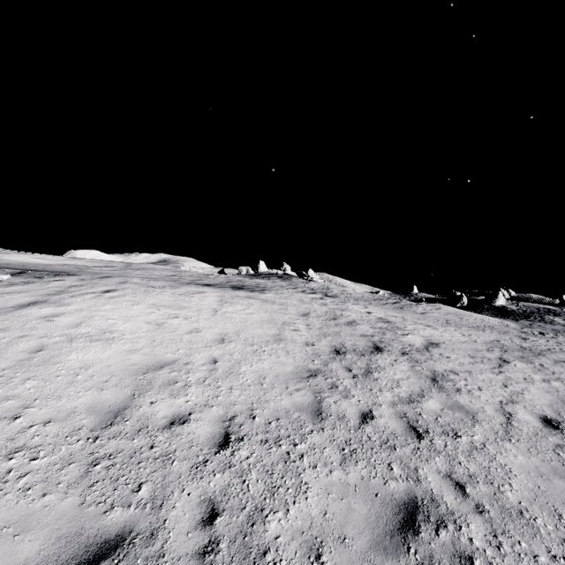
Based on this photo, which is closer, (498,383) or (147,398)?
(147,398)

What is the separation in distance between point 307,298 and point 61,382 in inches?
671

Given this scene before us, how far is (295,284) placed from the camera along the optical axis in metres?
36.1

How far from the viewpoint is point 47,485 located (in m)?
3.88

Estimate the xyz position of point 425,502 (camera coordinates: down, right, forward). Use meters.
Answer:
(3.44, 2.23, 4.41)

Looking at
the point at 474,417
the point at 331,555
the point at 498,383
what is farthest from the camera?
the point at 498,383

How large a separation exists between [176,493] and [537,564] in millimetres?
4910

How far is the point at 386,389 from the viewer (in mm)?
7934

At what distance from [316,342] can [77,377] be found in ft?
24.4

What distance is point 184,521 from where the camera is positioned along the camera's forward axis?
144 inches

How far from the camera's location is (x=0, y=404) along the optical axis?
504 cm

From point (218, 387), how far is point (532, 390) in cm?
1012

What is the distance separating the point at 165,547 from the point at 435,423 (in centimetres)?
596

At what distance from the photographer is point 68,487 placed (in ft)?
12.8

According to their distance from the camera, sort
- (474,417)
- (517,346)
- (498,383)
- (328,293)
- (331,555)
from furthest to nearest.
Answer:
(328,293) → (517,346) → (498,383) → (474,417) → (331,555)

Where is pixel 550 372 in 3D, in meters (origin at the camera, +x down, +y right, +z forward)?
(3.62, 10.82, 11.41)

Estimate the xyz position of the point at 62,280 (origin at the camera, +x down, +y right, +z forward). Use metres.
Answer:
(-0.09, -8.87, 11.38)

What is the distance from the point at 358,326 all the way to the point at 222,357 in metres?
8.71

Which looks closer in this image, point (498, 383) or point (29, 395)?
point (29, 395)

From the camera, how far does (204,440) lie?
506 cm

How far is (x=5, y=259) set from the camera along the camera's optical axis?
70.7 ft

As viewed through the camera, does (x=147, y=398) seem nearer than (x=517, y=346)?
Yes

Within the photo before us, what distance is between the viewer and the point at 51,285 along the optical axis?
10688 millimetres
